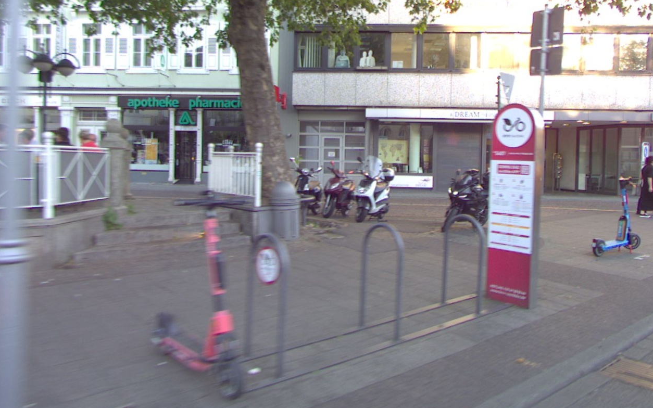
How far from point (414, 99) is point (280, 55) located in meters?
6.08

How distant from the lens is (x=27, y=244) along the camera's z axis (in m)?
5.92

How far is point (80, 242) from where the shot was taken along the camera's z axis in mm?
6617

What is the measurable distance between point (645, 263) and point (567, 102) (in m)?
15.1

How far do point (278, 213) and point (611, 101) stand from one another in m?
18.2

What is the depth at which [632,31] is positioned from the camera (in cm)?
2193

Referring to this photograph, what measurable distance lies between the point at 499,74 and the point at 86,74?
60.9 feet

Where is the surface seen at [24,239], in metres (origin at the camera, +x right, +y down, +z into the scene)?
(-3.45, 0.38, 5.87)

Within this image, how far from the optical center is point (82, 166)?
6.77 metres

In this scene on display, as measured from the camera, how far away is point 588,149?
24405 mm

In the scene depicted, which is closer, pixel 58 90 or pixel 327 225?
pixel 327 225

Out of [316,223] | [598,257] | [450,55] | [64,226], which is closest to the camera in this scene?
[64,226]

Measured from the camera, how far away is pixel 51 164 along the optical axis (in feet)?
20.0

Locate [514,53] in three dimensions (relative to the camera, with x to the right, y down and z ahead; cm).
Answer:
(967, -745, 2628)

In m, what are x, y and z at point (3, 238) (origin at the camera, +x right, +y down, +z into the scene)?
(-3.61, 0.37, 5.73)

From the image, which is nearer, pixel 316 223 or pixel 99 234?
pixel 99 234

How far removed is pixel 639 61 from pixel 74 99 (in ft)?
83.2

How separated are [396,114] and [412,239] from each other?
12.8 meters

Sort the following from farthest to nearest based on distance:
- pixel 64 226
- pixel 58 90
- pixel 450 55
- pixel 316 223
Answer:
pixel 58 90
pixel 450 55
pixel 316 223
pixel 64 226

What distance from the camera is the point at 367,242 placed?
27.7ft

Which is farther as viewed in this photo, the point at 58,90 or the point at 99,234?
the point at 58,90

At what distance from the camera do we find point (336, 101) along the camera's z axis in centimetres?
2172

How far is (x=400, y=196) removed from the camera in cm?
1941
